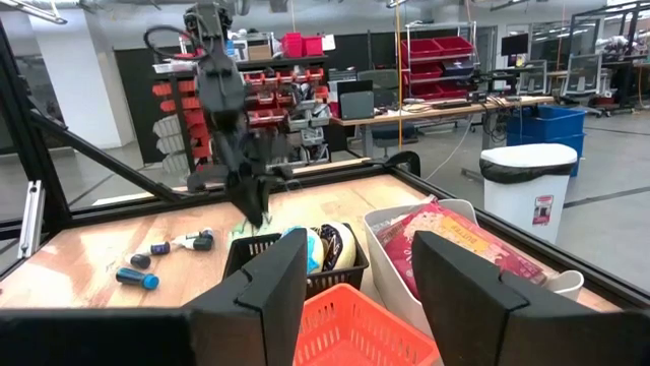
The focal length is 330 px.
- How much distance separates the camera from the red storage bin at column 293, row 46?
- Roughly 2156 millimeters from the viewpoint.
